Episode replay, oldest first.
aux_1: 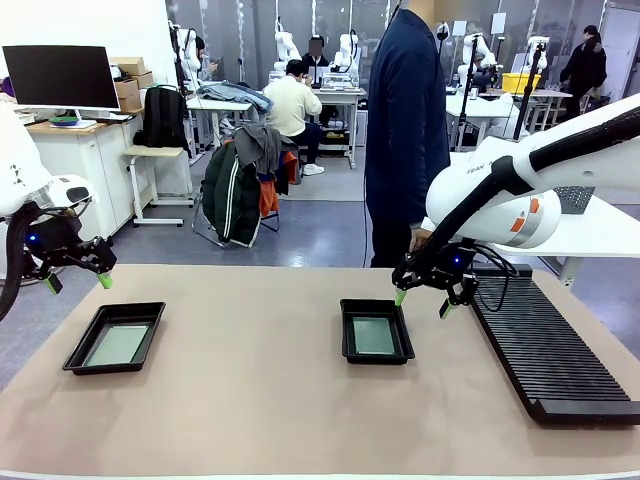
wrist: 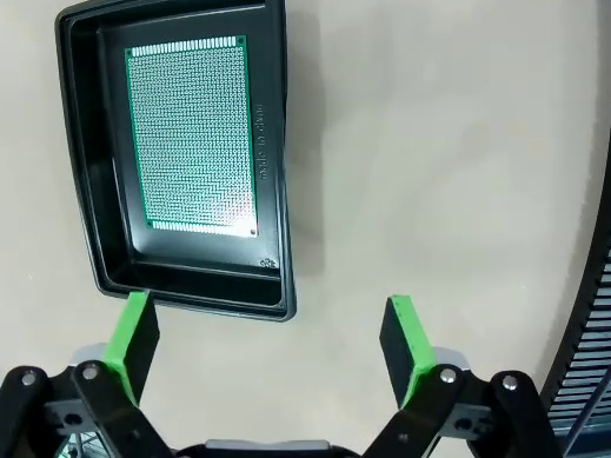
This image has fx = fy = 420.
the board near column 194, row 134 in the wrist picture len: 11.9 centimeters
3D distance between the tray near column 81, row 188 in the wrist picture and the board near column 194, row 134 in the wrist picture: 8.0 centimeters
